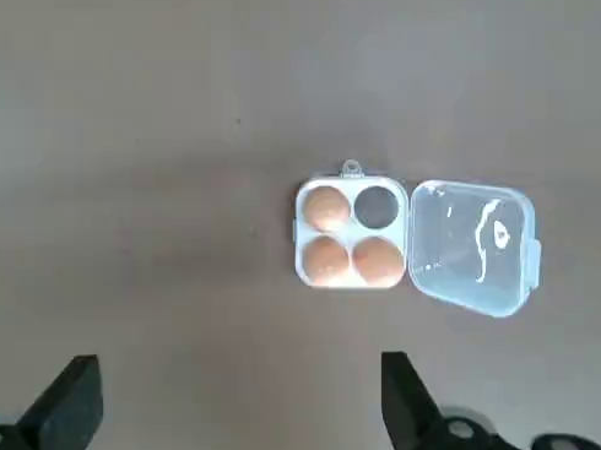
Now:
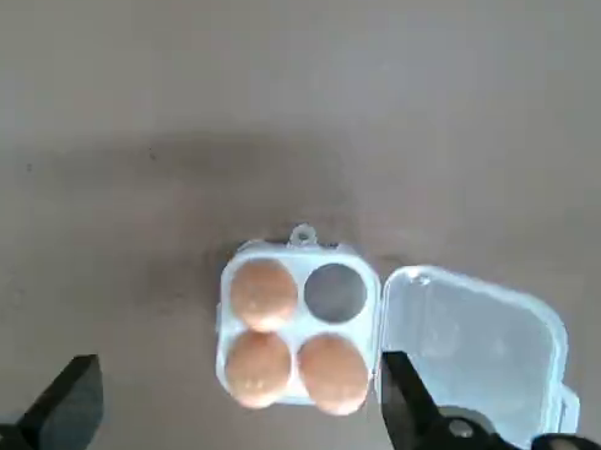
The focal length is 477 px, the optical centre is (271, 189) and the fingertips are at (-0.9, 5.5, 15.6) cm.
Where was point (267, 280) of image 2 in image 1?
[328, 199]
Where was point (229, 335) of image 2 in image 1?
[304, 240]
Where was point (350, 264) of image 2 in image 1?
[385, 186]
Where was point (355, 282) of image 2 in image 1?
[390, 198]
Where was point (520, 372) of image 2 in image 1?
[504, 238]
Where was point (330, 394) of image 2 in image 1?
[378, 274]
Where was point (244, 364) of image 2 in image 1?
[316, 257]
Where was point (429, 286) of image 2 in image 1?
[444, 196]
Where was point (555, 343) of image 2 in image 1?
[525, 215]
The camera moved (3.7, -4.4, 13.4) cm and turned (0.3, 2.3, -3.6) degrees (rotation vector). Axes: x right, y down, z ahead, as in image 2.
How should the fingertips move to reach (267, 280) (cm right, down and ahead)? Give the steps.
Same point in image 1: (328, 199)
Lens distortion: small
Corrected for the turn = (328, 199) rotated by (-0.3, -2.3, 3.6) degrees = (308, 204)
Parallax in y = 204 - 280 = -76 px
Pixels from centre = 204 - 189 = 15 px
Depth = (focal length * move down - pixels from centre * move ahead) / parallax = (477 * (-4.4) - 15 * 13.4) / (-76) = (-2098.8 - 201) / (-76) = -2299.8 / (-76) = 30.3 cm
Right of the camera = (x - centre x) * depth / focal length = (267 - 271) * 30.3 / 477 = -0.3 cm
Down from the camera = (y - centre y) * depth / focal length = (280 - 189) * 30.3 / 477 = 5.8 cm
From the fingertips = (right, down, depth) - fingertips = (-0.3, 5.8, 30.3) - (-0.9, 5.5, 15.6) = (0.6, 0.3, 14.7) cm
Between the fingers? no
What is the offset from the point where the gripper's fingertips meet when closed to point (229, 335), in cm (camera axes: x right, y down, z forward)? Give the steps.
Same point in image 1: (304, 240)
Lens distortion: small
Corrected for the turn = (304, 240) rotated by (-0.3, -2.3, 3.6) degrees = (281, 244)
Parallax in y = 244 - 335 = -91 px
Pixels from centre = 244 - 189 = 55 px
Depth = (focal length * move down - pixels from centre * move ahead) / parallax = (477 * (-4.4) - 55 * 13.4) / (-91) = (-2098.8 - 737) / (-91) = -2835.8 / (-91) = 31.2 cm
Right of the camera = (x - centre x) * depth / focal length = (229 - 271) * 31.2 / 477 = -2.7 cm
Down from the camera = (y - centre y) * depth / focal length = (335 - 189) * 31.2 / 477 = 9.5 cm
From the fingertips = (right, down, depth) - fingertips = (-2.7, 9.5, 31.2) - (-0.9, 5.5, 15.6) = (-1.8, 4.0, 15.6) cm
Between the fingers? no
